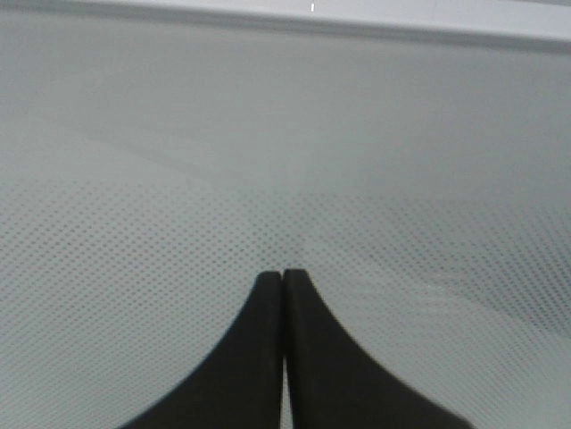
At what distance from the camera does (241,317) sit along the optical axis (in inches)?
3.65

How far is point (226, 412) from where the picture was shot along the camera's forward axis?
61 mm

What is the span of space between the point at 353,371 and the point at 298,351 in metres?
0.012

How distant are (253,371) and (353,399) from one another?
1.8 centimetres

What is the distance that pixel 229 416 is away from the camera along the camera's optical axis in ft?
0.198

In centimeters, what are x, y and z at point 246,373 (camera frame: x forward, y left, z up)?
(7.3, 0.6, -2.9)

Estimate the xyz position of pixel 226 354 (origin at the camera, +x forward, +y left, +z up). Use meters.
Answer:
(0.079, 0.010, -0.029)

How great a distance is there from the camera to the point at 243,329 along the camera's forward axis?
8.8 cm

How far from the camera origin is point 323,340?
83 millimetres

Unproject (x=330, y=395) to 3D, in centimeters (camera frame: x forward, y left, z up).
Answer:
(6.5, -0.7, -2.9)

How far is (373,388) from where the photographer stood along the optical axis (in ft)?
0.220

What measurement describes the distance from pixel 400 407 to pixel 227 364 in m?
0.030

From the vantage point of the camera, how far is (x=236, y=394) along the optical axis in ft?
0.217

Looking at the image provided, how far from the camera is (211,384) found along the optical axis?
0.070 m

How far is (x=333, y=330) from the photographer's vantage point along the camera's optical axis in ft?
0.286
